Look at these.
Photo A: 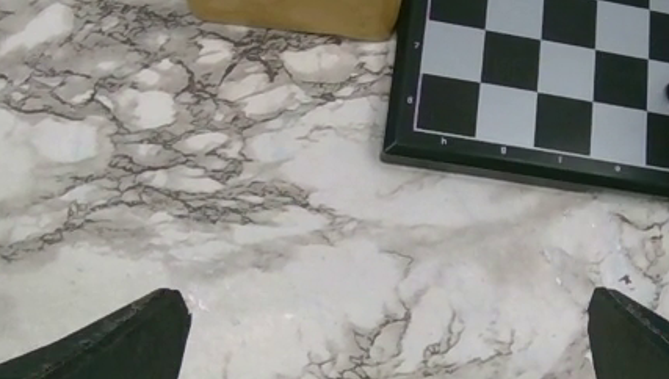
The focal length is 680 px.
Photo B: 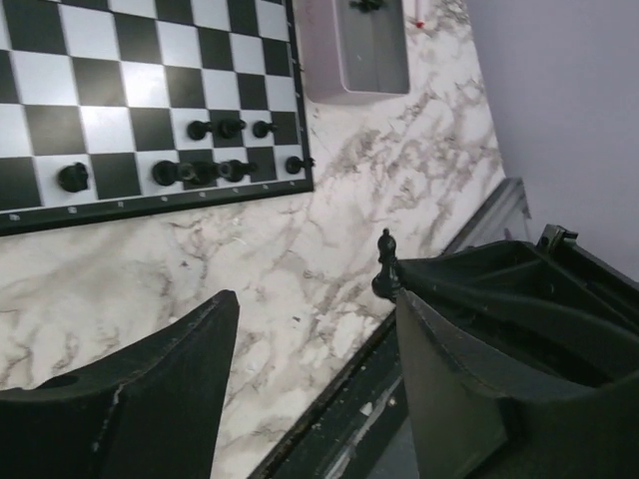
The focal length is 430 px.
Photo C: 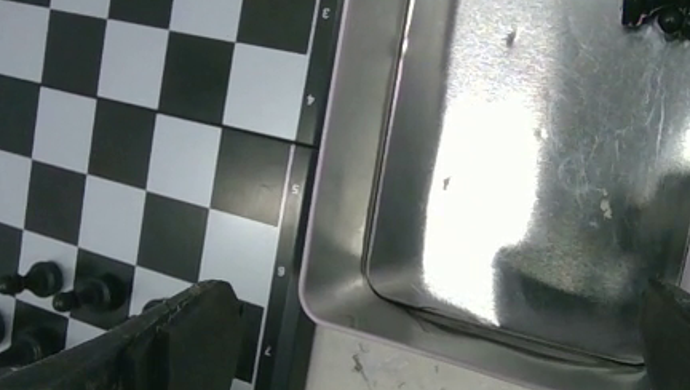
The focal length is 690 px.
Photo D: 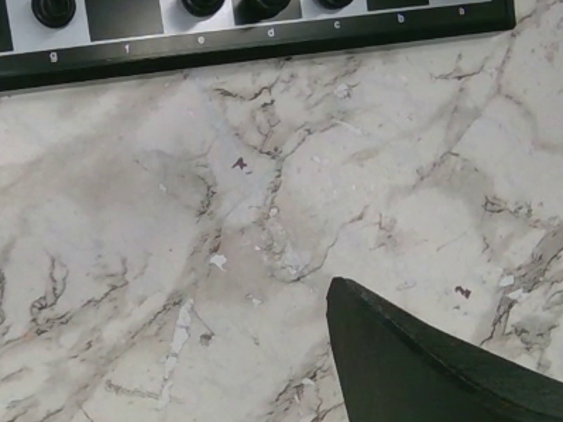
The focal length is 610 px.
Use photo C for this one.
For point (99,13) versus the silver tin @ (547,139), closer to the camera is the silver tin @ (547,139).
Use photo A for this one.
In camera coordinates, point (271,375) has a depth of 33.2 cm.
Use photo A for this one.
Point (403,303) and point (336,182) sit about 7.2 cm from each other.
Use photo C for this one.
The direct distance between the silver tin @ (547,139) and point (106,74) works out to 18.3 cm.
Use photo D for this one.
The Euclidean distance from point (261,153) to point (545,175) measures 15.6 cm.
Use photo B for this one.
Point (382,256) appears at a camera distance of 22.2 cm.
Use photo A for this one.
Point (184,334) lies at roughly 15.3 cm from the camera.
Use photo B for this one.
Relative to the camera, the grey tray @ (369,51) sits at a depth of 50.7 cm.
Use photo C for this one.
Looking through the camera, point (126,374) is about 10.6 cm away.
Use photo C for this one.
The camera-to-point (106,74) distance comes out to 30.4 cm.
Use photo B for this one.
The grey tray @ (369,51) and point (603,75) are 38.2 cm apart.
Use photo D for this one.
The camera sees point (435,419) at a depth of 9.5 cm.
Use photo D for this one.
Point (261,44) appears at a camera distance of 27.2 cm.
